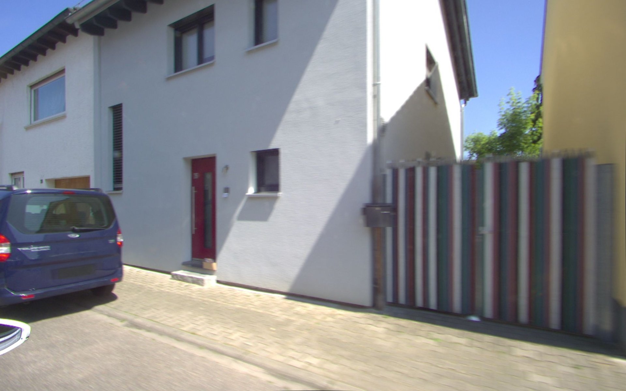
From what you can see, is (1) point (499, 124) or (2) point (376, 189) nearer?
(2) point (376, 189)

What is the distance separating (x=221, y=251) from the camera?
6023mm

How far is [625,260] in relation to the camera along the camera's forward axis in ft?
10.8

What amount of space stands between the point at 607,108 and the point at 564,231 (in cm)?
157

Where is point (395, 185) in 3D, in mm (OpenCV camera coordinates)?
(1183, -219, 4580)

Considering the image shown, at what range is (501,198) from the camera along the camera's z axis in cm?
389

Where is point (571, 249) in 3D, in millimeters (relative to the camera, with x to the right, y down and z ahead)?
(2844, 505, 3535)

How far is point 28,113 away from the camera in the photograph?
36.2ft

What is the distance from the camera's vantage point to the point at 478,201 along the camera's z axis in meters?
4.04

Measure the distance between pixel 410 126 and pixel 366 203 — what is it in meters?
2.50

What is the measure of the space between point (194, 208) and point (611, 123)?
21.9 ft

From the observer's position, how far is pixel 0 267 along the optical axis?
3.87 metres

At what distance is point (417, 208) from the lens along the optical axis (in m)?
4.42

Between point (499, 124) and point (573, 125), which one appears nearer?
point (573, 125)

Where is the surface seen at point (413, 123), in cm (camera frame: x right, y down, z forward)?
(199, -150, 639)

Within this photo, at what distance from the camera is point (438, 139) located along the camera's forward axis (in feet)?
28.3

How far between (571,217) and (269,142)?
4230mm

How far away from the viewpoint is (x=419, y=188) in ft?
14.3

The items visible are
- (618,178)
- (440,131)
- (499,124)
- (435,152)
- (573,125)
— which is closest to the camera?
(618,178)

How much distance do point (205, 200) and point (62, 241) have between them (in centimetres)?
263

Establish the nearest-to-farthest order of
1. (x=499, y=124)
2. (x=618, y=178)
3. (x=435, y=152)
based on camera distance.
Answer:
(x=618, y=178)
(x=435, y=152)
(x=499, y=124)

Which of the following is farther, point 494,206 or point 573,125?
point 573,125

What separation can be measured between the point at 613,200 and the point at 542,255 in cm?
87
